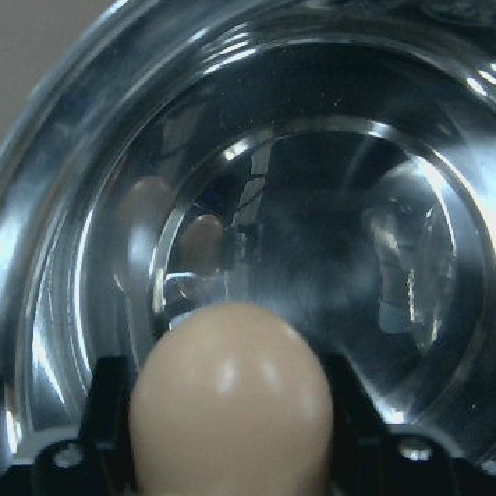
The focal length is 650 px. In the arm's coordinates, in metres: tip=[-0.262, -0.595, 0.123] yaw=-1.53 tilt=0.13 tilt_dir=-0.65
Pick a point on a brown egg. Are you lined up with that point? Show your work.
Brown egg: pixel (231, 408)
Going straight down, the gripper lands at: (219, 395)
Error right in the picture ~ -0.001 m
Error up in the picture ~ 0.005 m (measured parallel to the ground, though from here the point appears below the landing spot)
Picture right, in the arm's axes = (cos(yaw), sin(yaw)) = (cos(-1.53), sin(-1.53)) = (0.041, -0.999)
Picture up, in the arm's axes = (-sin(yaw), cos(yaw)) = (0.999, 0.041)
Move = error right * picture right + error up * picture up = -0.001 * (0.041, -0.999) + 0.005 * (0.999, 0.041) = (0.005, 0.001) m
New position = tip + move = (-0.262, -0.595) + (0.005, 0.001) = (-0.257, -0.594) m
Distance to move = sqrt(0.005**2 + 0.001**2) = 0.005 m
Lined up (within 0.02 m)? 0.005 < 0.02, so yes
